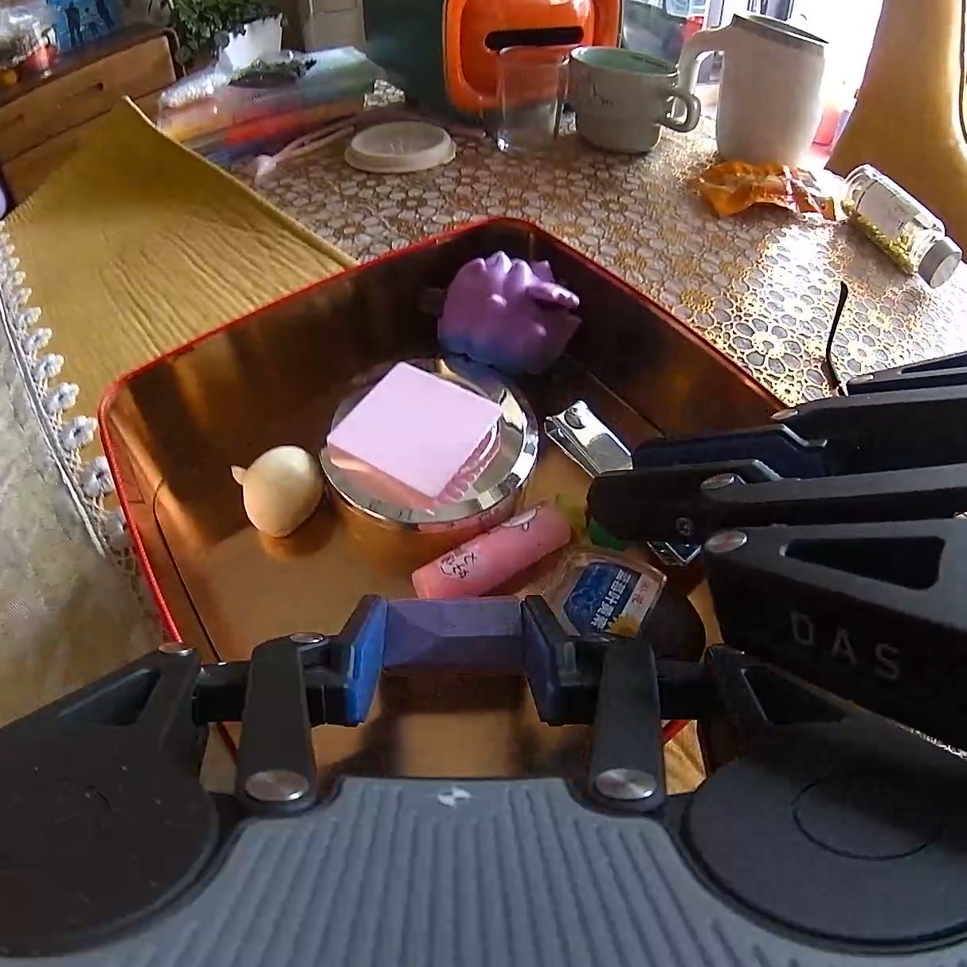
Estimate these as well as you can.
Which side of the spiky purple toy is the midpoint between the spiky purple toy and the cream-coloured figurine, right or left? Left.
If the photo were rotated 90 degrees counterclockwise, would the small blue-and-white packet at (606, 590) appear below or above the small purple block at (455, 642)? Above.
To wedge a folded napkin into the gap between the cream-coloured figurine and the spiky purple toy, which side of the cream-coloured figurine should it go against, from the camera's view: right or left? Right.
